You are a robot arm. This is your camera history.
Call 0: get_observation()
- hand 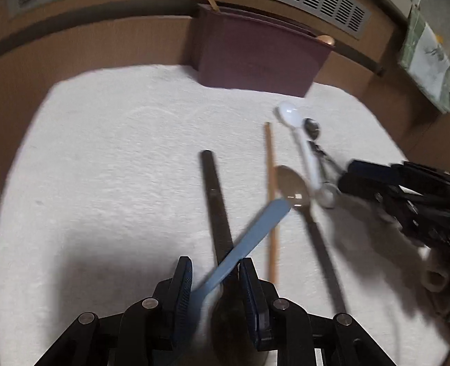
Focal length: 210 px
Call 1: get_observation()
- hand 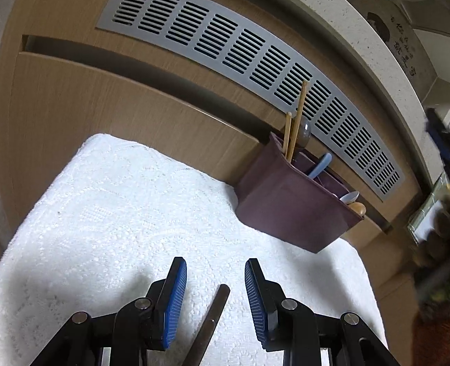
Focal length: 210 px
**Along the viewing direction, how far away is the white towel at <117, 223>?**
7 inches

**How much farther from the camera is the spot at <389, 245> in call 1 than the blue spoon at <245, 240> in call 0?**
14 inches

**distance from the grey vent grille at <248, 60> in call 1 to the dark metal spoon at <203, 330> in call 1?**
11 inches

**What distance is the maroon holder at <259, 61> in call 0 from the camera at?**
10 inches

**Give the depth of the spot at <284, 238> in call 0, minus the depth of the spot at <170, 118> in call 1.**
-4 inches

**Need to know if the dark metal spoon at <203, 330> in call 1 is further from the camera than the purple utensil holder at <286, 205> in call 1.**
No

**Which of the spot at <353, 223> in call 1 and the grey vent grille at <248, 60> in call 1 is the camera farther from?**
The spot at <353, 223> in call 1

